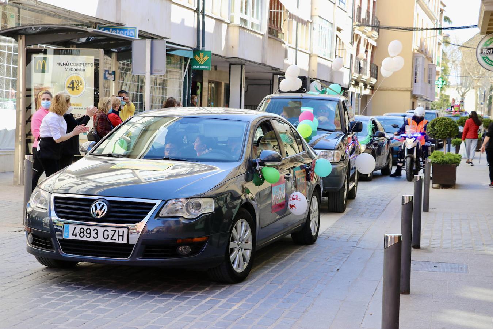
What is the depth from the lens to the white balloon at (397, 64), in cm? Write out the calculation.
Edges: (397, 55), (397, 71)
True span across the line of sight ≈ 34.8 cm
Span in pixels = 71 − 55 = 16 px
Focal length ≈ 670 px
Depth = focal length × true span / span in pixels = 670 × 34.8 / 16 = 1457.2 cm
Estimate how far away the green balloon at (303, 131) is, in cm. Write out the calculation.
Edges: (297, 130), (312, 130)
True span across the line of sight ≈ 23.0 cm
Span in pixels = 312 − 297 = 15 px
Depth = focal length × true span / span in pixels = 670 × 23.0 / 15 = 1027.3 cm
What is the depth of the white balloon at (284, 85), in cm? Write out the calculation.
Edges: (285, 78), (285, 92)
True span across the line of sight ≈ 28.2 cm
Span in pixels = 92 − 78 = 14 px
Depth = focal length × true span / span in pixels = 670 × 28.2 / 14 = 1349.6 cm
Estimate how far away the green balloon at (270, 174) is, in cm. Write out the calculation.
Edges: (262, 175), (280, 175)
True span across the line of sight ≈ 18.2 cm
Span in pixels = 280 − 262 = 18 px
Depth = focal length × true span / span in pixels = 670 × 18.2 / 18 = 677.4 cm
